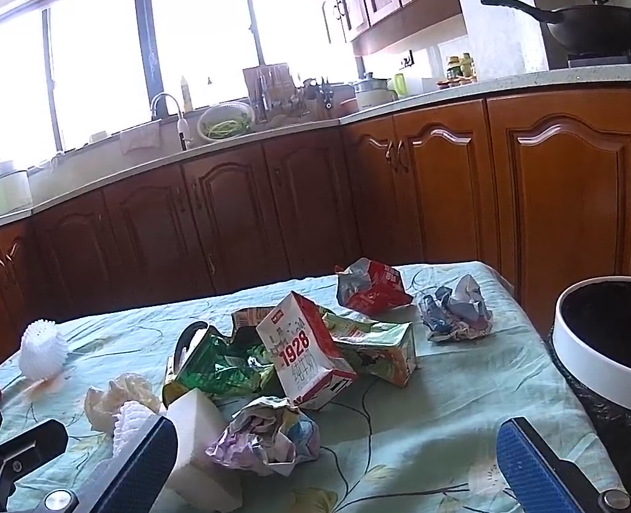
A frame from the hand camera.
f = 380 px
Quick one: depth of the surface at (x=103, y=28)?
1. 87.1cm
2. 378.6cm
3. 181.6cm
3. 181.6cm

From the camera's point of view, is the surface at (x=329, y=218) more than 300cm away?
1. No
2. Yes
1. No

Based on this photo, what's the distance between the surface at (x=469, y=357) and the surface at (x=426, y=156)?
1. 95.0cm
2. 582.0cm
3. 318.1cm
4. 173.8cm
1. 95.0cm

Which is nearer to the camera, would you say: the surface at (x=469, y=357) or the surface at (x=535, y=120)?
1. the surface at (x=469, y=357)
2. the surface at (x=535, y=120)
1. the surface at (x=469, y=357)

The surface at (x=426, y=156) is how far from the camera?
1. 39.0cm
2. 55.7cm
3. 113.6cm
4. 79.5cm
3. 113.6cm

